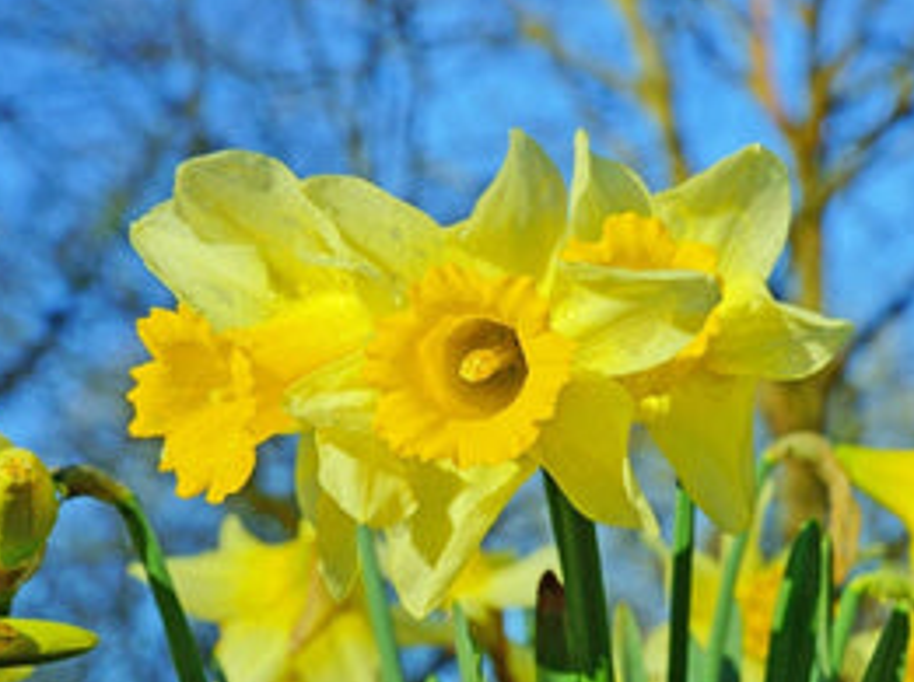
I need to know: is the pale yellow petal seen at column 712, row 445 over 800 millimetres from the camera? no
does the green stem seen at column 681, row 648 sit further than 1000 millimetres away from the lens no
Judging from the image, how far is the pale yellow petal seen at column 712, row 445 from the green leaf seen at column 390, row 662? 132 millimetres
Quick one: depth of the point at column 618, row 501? 528 millimetres
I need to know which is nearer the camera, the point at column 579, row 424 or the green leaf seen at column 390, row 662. the point at column 579, row 424
